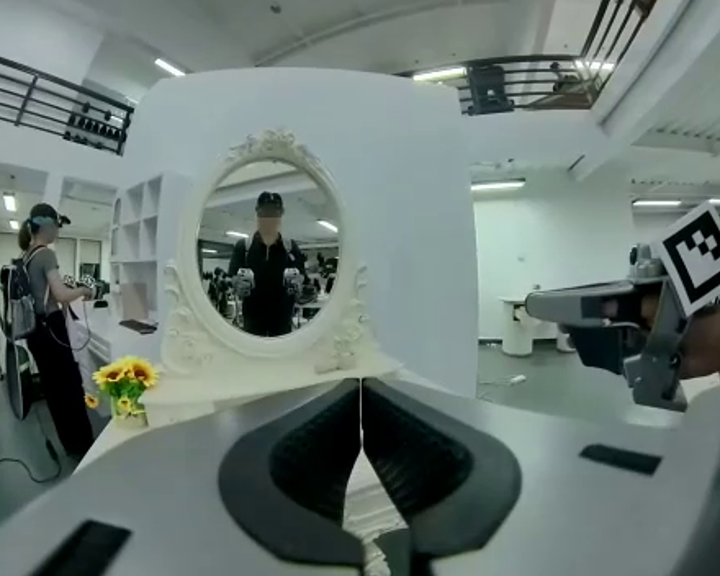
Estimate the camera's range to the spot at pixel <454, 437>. Approximately 0.06 m.
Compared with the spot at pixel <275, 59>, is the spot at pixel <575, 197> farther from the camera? No.
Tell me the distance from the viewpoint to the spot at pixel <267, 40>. Approximately 3.26 m.
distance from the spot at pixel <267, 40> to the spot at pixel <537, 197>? Approximately 5.73 m.
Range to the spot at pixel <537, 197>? Approximately 3.19 m.
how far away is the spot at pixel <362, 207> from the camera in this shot Approximately 1.09 m.
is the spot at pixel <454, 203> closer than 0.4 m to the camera No.
